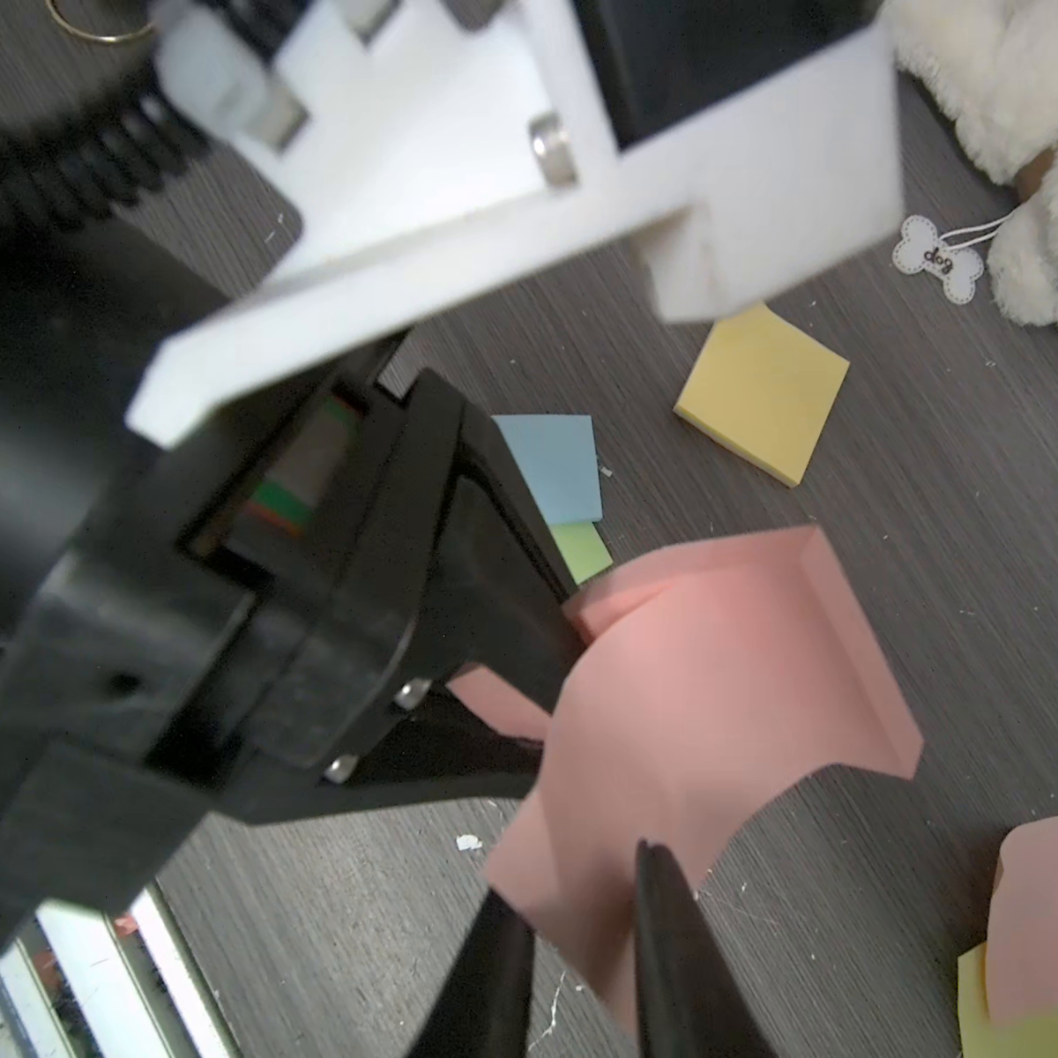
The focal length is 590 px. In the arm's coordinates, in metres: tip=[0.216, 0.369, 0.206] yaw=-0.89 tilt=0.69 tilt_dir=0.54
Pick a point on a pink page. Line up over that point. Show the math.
Pink page: at (1055, 957)
Where the gripper would land: (601, 873)
Error right in the image ~ 0.240 m
Error up in the image ~ -0.089 m
Image right, in the arm's axes = (cos(yaw), sin(yaw)) = (cos(-0.89), sin(-0.89)) = (0.629, -0.777)
Image up, in the arm's axes = (-sin(yaw), cos(yaw)) = (0.777, 0.629)
Move = error right * image right + error up * image up = 0.240 * (0.629, -0.777) + (-0.089) * (0.777, 0.629) = (0.082, -0.242) m
Target = tip + move = (0.216, 0.369) + (0.082, -0.242) = (0.298, 0.127) m
Distance to move = sqrt(0.082**2 + (-0.242)**2) = 0.256 m
Lined up already (within 0.02 m)? 0.256 >= 0.02, so no
